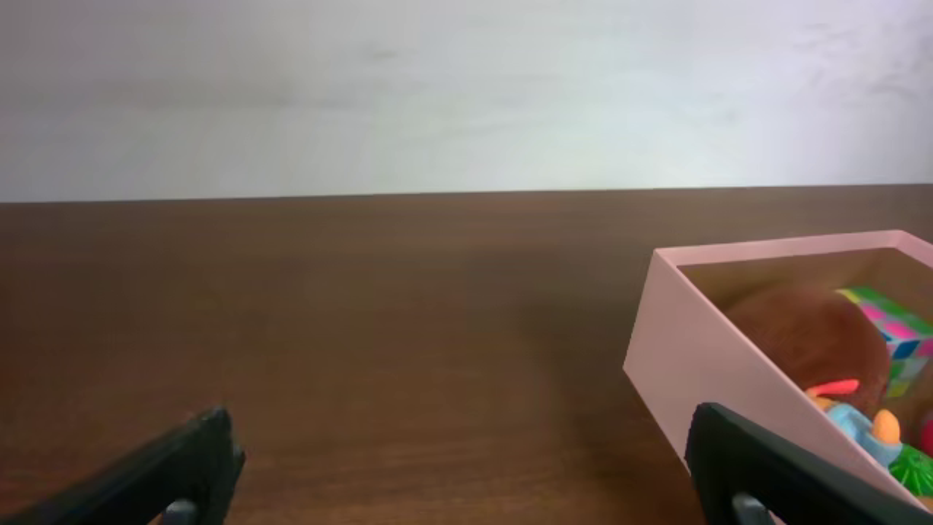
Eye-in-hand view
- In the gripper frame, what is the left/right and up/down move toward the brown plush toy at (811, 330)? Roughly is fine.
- Shift 8 inches to the right and 3 inches down.
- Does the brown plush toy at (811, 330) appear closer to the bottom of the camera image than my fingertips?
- No.
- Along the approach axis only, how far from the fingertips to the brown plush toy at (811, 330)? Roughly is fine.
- Approximately 6 inches.
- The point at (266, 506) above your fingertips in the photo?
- No.
